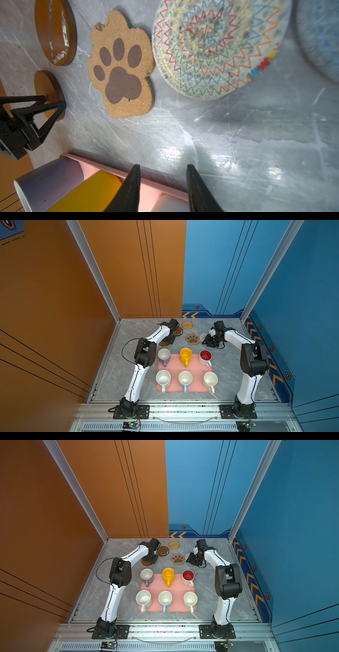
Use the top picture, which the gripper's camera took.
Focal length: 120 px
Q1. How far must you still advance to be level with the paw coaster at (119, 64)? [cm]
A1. 9.3

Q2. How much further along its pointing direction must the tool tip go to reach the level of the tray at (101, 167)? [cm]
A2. 8.2

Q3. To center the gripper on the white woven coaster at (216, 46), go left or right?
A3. right

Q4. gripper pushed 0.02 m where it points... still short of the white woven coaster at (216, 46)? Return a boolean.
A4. True

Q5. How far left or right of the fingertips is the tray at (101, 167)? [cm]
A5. left: 11.2

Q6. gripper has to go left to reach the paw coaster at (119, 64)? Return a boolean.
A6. True

